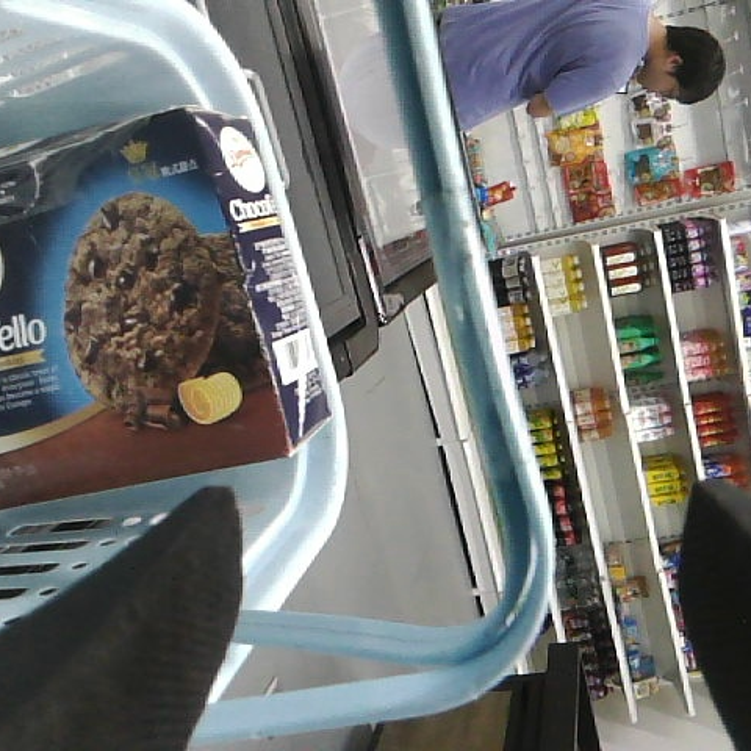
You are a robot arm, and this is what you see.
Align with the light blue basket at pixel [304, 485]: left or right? Left, that's it.
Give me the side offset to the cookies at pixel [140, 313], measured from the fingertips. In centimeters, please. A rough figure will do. Just about 11 cm left.
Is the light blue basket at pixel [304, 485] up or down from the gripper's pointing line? It's down in the gripper's frame.
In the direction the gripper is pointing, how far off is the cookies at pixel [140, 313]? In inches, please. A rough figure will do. Looks like 6 in.
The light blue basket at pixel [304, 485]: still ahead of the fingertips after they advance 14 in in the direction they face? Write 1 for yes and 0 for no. 0
